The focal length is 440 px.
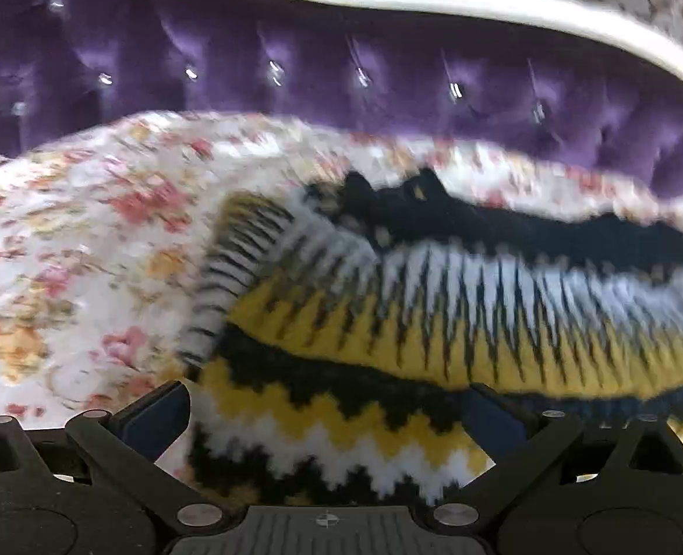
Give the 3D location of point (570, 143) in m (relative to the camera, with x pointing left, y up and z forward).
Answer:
(-0.257, 0.151, 0.422)

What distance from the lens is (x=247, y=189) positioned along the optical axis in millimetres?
287

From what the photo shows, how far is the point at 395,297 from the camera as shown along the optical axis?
196mm

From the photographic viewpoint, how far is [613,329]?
20.0cm

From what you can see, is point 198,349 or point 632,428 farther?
point 198,349

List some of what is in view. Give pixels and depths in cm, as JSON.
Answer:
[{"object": "sweater", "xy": [448, 331], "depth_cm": 18.7}, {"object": "purple tufted headboard", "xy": [273, 45], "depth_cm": 40.1}, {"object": "floral bedspread", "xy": [41, 272], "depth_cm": 18.0}]

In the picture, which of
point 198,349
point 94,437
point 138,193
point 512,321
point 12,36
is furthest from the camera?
point 12,36

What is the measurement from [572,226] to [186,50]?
15.86 inches

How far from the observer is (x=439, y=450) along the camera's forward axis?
0.471 feet

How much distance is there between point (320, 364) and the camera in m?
0.159

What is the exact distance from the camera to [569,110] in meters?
0.405

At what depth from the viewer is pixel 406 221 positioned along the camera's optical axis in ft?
0.816

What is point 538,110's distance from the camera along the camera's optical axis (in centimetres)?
40.9

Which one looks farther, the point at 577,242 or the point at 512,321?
the point at 577,242

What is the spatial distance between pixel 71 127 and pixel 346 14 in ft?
1.057

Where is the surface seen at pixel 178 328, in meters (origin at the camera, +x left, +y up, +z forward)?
(0.076, -0.024, 0.191)

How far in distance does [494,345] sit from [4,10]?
1.780 feet

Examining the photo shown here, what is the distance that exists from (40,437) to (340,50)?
16.98 inches
